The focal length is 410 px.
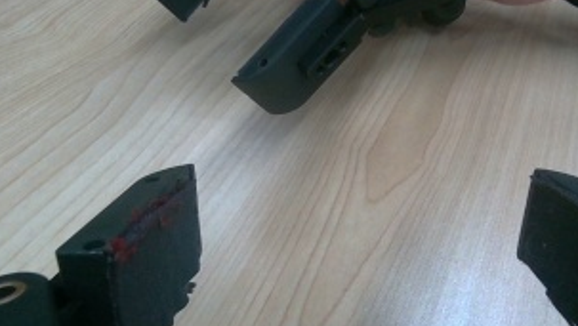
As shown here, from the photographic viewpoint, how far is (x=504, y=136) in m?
0.19

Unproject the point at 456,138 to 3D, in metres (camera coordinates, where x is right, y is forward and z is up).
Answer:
(0.077, 0.184, 0.011)

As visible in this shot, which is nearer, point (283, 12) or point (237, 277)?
point (237, 277)

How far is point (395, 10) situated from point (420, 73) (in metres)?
0.10

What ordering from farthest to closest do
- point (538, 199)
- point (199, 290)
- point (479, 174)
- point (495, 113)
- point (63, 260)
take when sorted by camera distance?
point (495, 113), point (479, 174), point (199, 290), point (538, 199), point (63, 260)

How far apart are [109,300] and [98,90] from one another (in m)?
0.14

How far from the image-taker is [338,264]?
0.468 ft

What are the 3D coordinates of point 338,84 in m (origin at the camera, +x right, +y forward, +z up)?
(0.025, 0.201, 0.038)

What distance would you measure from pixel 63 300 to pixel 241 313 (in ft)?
0.24

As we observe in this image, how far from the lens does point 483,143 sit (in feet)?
0.60

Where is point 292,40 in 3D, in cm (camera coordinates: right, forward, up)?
(0.1, 12.1, 3.5)

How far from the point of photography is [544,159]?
7.06 inches

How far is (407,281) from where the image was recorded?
0.14 metres

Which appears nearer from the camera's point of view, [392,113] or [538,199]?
[538,199]

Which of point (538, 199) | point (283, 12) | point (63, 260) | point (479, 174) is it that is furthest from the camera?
point (283, 12)

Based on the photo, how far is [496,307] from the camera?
0.442 feet

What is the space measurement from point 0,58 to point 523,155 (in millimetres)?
240

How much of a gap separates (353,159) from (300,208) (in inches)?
1.33

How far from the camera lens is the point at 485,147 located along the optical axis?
0.18m

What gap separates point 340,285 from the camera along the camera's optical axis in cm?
13.8

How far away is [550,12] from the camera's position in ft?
0.85

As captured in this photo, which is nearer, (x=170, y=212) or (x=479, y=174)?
(x=170, y=212)

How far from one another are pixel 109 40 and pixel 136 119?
0.06 meters
